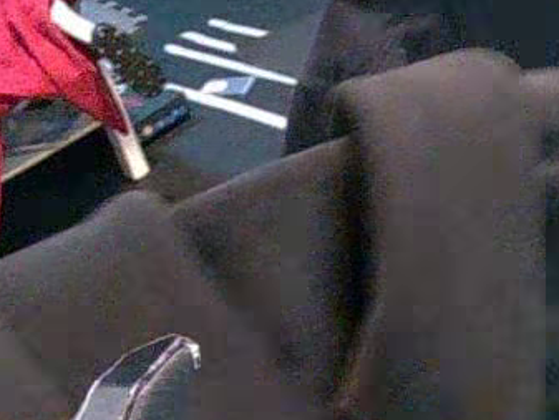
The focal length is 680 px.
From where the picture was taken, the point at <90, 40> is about 112.2 cm away.
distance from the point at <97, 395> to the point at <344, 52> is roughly 39.8 cm
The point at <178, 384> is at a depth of 10.0 cm.
